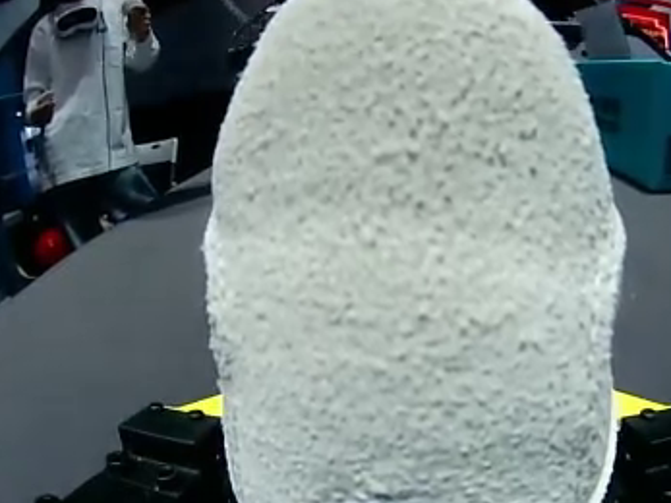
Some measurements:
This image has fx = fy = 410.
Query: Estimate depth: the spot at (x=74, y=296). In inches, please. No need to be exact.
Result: 11 in.
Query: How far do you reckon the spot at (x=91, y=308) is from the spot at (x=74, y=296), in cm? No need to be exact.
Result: 4 cm.
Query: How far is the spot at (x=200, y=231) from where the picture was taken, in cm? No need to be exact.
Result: 38 cm.
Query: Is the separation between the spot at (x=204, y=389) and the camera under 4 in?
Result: No.
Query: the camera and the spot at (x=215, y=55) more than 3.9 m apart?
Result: No.
